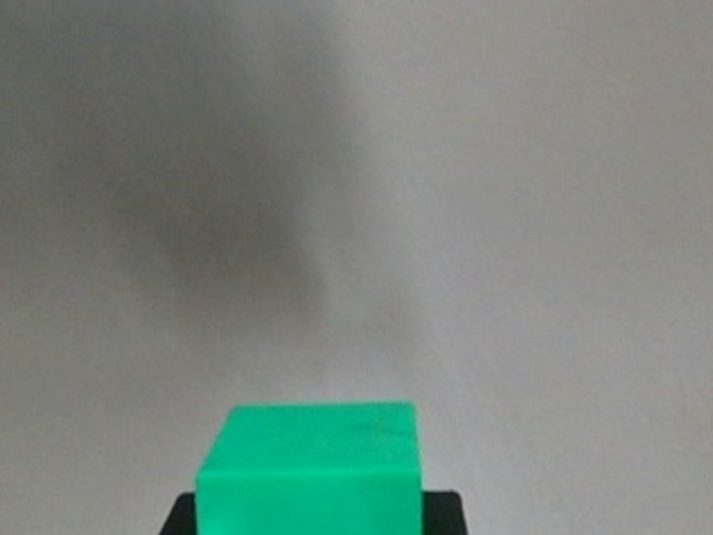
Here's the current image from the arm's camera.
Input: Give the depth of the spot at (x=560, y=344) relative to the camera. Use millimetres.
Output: 265 mm
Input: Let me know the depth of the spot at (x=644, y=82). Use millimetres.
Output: 262 mm
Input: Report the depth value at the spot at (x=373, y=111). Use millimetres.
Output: 255 mm
